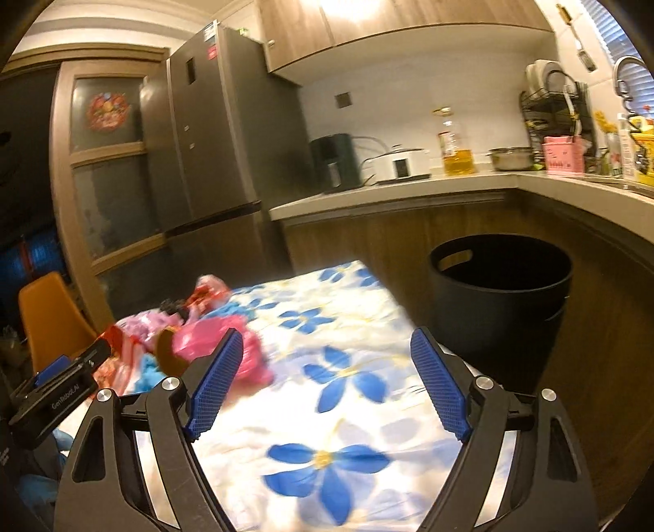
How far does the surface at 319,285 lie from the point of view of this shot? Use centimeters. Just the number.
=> 56
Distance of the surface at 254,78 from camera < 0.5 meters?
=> No
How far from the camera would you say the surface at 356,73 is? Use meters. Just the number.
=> 1.16
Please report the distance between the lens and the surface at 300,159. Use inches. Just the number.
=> 51
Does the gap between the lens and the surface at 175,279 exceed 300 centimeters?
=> No
